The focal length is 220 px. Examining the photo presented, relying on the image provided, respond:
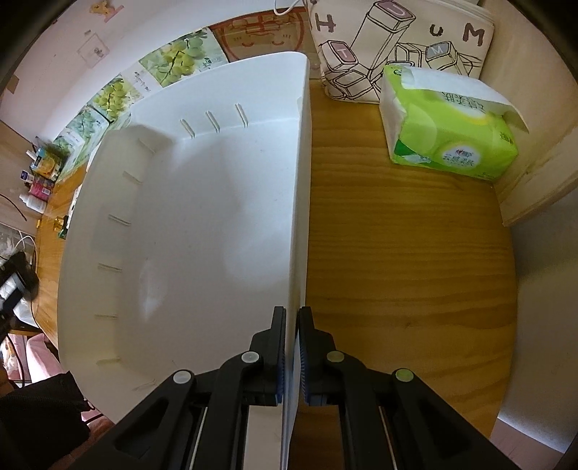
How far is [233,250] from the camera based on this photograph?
0.189 meters

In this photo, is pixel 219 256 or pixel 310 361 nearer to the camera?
pixel 310 361

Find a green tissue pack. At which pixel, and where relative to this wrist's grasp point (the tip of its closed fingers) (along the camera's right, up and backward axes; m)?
(448, 134), offset (0.128, 0.133, -0.001)

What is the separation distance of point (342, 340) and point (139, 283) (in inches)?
8.48

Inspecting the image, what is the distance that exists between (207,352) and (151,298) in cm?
8.7

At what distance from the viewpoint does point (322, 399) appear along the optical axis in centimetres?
6.2

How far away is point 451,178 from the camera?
173mm

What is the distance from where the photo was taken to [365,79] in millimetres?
181

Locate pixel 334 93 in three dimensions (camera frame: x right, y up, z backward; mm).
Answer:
(50, 187, -211)

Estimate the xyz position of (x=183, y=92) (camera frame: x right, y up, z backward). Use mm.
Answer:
(-117, 170, -171)

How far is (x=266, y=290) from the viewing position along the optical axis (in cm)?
17.6

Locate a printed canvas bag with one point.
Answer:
(397, 47)

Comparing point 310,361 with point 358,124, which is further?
point 358,124

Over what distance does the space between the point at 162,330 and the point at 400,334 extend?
22.0 centimetres

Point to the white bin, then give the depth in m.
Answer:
(216,203), 0.204 m

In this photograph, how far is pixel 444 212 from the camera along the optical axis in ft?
0.552

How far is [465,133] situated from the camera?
123 millimetres

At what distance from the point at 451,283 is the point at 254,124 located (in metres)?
0.258

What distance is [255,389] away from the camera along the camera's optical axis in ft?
0.210

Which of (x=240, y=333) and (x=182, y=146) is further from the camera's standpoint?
(x=182, y=146)
